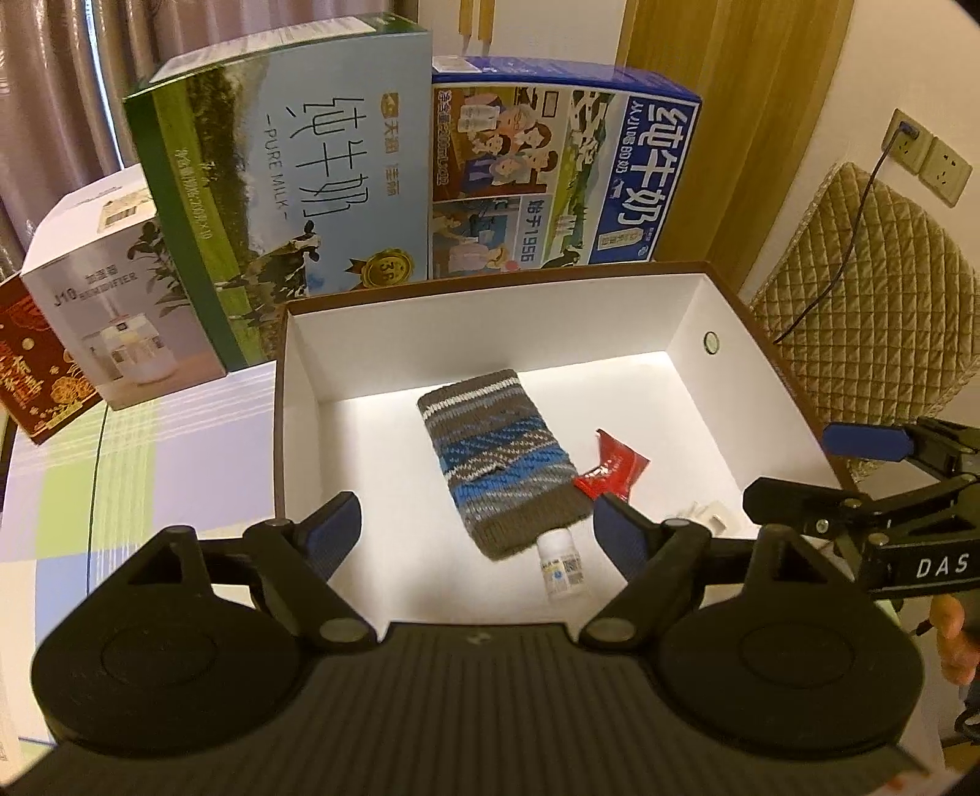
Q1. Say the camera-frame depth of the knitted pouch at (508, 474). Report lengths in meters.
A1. Maybe 0.325 meters.

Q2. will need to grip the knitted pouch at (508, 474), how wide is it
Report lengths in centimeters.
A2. I'd say 8.8 centimeters.

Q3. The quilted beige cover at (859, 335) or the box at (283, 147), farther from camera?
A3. The quilted beige cover is the more distant one.

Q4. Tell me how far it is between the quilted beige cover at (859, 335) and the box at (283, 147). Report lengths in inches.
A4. Around 33.9 inches.

